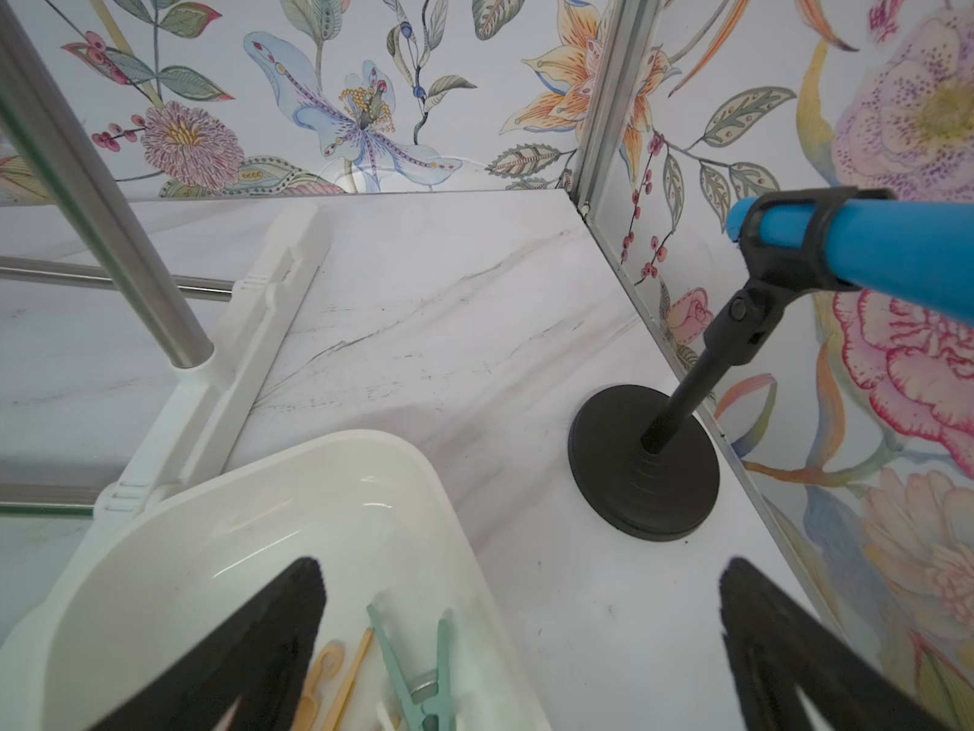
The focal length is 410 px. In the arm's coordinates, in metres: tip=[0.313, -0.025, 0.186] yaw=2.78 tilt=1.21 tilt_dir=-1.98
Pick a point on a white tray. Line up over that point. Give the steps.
White tray: at (344, 501)
Going straight down, the gripper lands at: (482, 674)
Gap right in the image ≈ -0.090 m
Gap up in the image ≈ 0.078 m
Image right, in the arm's axes = (cos(yaw), sin(yaw)) = (cos(2.78), sin(2.78)) = (-0.935, 0.354)
Image up, in the arm's axes = (-sin(yaw), cos(yaw)) = (-0.354, -0.935)
Move = gap right × image right + gap up × image up = -0.090 × (-0.935, 0.354) + 0.078 × (-0.354, -0.935) = (0.057, -0.105) m
Target = tip + move = (0.313, -0.025) + (0.057, -0.105) = (0.370, -0.130) m
Length of the move = √(0.057² + (-0.105)²) = 0.119 m
Lined up to begin with (within 0.02 m)? 0.119 ≥ 0.02, so no
